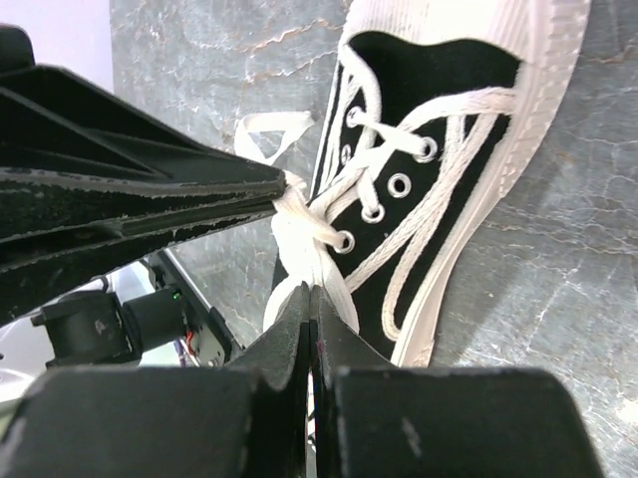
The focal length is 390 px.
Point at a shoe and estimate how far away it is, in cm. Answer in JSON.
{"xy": [449, 87], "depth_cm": 12.9}
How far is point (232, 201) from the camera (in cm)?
11.4
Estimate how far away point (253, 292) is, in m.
0.35
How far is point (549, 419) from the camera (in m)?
0.03
